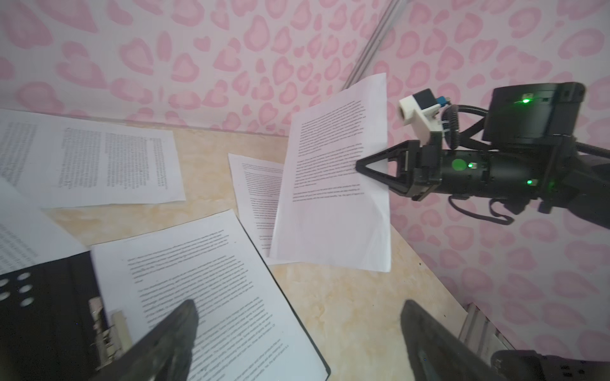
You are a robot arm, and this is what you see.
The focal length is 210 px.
Query: What's the remaining forward stroke to the top sheet seen at [331, 228] (cm)? Digits only.
Result: 21.6
Query: does the gripper need to shift right to line up with the top sheet seen at [331, 228]
Result: yes
